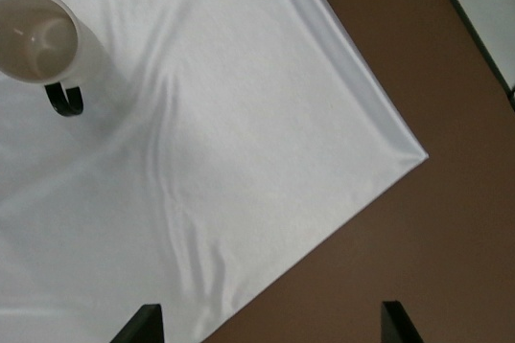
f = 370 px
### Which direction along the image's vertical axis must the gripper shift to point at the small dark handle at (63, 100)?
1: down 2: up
2

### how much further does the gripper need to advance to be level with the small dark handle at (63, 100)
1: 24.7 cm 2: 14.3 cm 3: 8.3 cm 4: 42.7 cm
1

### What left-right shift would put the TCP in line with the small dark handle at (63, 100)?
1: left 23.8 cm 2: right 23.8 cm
1

